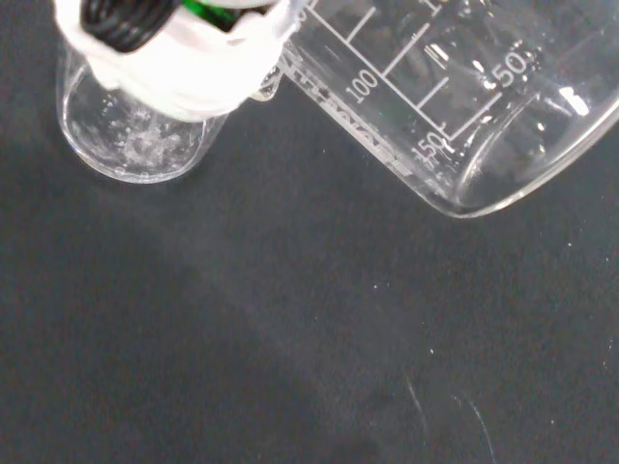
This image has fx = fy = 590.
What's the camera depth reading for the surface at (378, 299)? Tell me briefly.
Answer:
284mm, roughly.
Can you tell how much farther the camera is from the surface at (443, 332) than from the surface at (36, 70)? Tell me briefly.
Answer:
Something like 46mm.
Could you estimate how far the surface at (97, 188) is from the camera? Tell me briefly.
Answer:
It's about 244mm away.
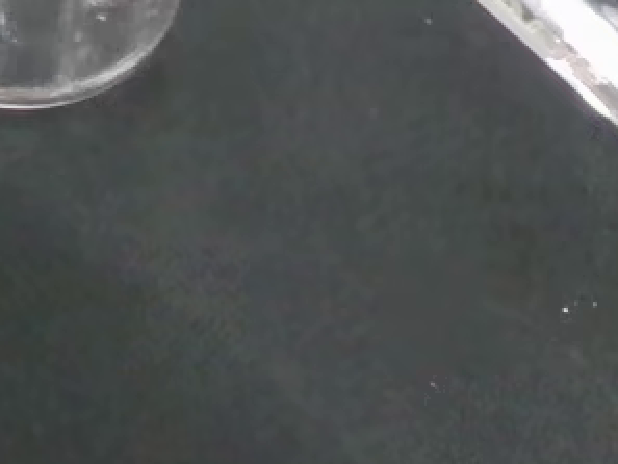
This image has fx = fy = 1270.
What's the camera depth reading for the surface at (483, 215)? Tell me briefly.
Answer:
271mm, roughly.
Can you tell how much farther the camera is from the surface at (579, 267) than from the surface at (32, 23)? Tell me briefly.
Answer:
Something like 40mm.
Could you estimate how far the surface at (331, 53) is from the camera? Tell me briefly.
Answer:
It's about 273mm away.
